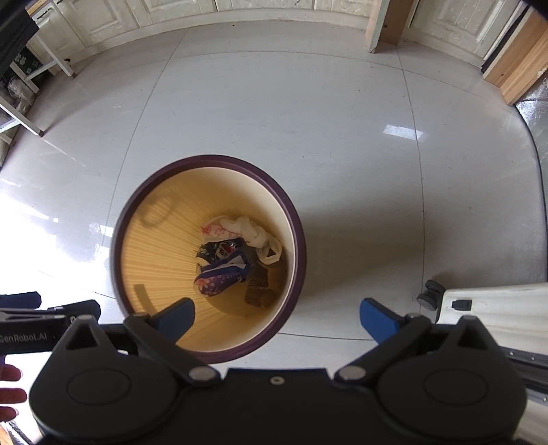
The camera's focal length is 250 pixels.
<question>Depth estimate for point x=196, y=180, please.
(A) 32.5 cm
(B) 58.6 cm
(C) 105.8 cm
(D) 18.0 cm</question>
<answer>(A) 32.5 cm</answer>
<question>How long would a straight line from point x=124, y=148 to point x=473, y=194 be?
(A) 96.8 cm
(B) 54.4 cm
(C) 172.0 cm
(D) 305.7 cm</question>
<answer>(A) 96.8 cm</answer>
<question>please estimate depth for point x=201, y=294
(A) 48.2 cm
(B) 73.1 cm</question>
<answer>(A) 48.2 cm</answer>
<question>How far off is point x=201, y=294 from point x=397, y=272?
(A) 90.1 cm
(B) 133.8 cm
(C) 40.9 cm
(D) 60.7 cm</question>
<answer>(C) 40.9 cm</answer>
<question>Can you tell if point x=202, y=41 is closer to the camera than point x=473, y=194?
(A) Yes
(B) No</question>
<answer>(B) No</answer>
<question>Point x=124, y=148 or point x=237, y=286: which one is farther away from the camera?
(A) point x=124, y=148
(B) point x=237, y=286</question>
<answer>(A) point x=124, y=148</answer>
<question>what depth is point x=397, y=272 at
(A) 26.4 cm
(B) 50.2 cm
(C) 95.5 cm
(D) 181.4 cm</question>
<answer>(B) 50.2 cm</answer>
